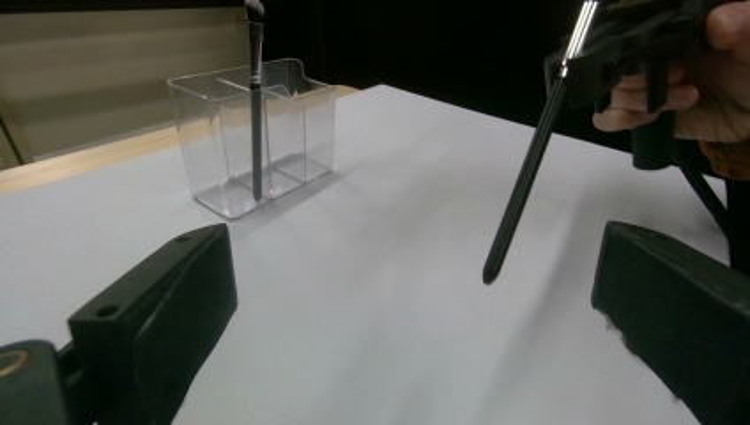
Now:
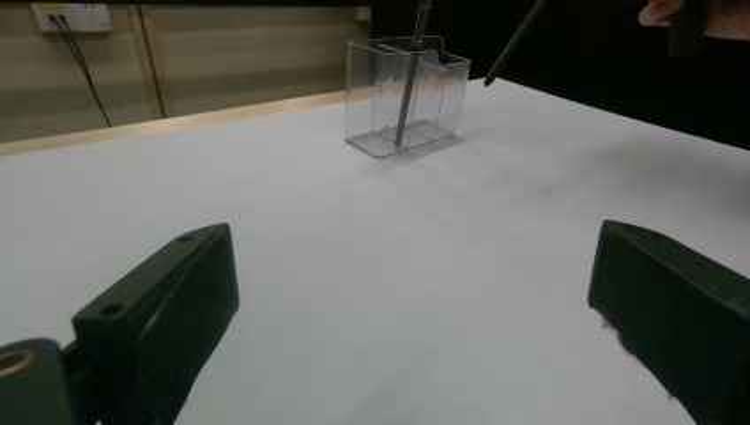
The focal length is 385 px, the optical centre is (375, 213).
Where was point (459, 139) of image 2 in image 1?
[337, 174]
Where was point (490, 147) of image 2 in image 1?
[373, 181]
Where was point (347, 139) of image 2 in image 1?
[195, 195]
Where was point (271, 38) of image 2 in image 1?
[144, 44]
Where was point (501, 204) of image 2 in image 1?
[381, 266]
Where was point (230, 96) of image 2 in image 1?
[102, 114]
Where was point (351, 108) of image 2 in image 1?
[191, 160]
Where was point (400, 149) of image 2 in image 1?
[262, 202]
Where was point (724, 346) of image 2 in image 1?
on the gripper
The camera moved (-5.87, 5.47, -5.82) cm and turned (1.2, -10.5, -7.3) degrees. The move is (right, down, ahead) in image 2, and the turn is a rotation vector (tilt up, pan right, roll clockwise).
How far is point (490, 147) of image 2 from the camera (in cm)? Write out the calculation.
Same point in image 1: (373, 181)
Lens distortion: small
With the camera's turn undone = (373, 181) rotated by (-1.2, 10.5, 7.3) degrees = (448, 193)
Shift in y = 193 − 147 = 46 px
Pixels from centre = 193 − 213 = -20 px
Depth = (focal length × move down − pixels from centre × move ahead) ÷ shift = (385 × 5.47 − (-20) × (-5.82)) ÷ 46 = (2105.95 − 116.4) ÷ 46 = 1989.55 ÷ 46 = 43.3 cm
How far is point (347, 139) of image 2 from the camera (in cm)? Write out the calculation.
Same point in image 1: (195, 195)
Lens distortion: small
With the camera's turn undone = (195, 195) rotated by (-1.2, 10.5, 7.3) degrees = (278, 187)
Shift in x = 278 − 347 = -69 px
Pixels from centre = 278 − 375 = -97 px
Depth = (focal length × move right − pixels from centre × move ahead) ÷ shift = (385 × (-5.87) − (-97) × (-5.82)) ÷ (-69) = (-2259.95 − 564.54) ÷ (-69) = -2824.49 ÷ (-69) = 40.9 cm
